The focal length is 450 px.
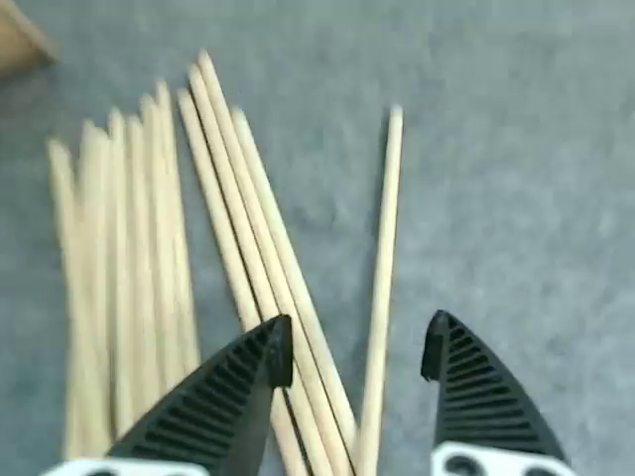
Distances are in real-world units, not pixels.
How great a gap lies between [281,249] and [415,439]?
76mm

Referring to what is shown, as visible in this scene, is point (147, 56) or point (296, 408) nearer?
point (296, 408)

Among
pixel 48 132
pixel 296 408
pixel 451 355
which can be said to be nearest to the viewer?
pixel 451 355

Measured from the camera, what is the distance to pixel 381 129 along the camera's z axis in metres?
0.184

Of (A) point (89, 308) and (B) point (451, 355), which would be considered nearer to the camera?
(B) point (451, 355)

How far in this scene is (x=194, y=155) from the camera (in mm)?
166

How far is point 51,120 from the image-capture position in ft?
0.562

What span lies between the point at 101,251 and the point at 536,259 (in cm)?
15.5

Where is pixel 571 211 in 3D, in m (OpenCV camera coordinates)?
(0.097, -0.011, 0.179)

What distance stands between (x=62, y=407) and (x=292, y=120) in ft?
0.418

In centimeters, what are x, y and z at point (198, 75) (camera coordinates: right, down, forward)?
(-5.2, -6.5, 18.0)

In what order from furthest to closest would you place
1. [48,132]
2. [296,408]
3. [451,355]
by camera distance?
[48,132], [296,408], [451,355]

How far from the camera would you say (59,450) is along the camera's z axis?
0.132 metres

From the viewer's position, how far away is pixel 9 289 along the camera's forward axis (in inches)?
5.80

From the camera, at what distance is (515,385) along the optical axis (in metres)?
0.094

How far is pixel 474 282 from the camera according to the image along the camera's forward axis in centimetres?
16.4

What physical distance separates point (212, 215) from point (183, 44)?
0.083 m

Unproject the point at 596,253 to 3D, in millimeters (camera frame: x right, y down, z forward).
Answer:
(104, 6, 174)

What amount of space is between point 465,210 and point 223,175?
0.093 metres

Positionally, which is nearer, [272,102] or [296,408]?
[296,408]

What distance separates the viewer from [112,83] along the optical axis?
7.07 inches

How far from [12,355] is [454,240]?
154 millimetres

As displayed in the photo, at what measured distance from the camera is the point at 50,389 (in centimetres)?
13.8
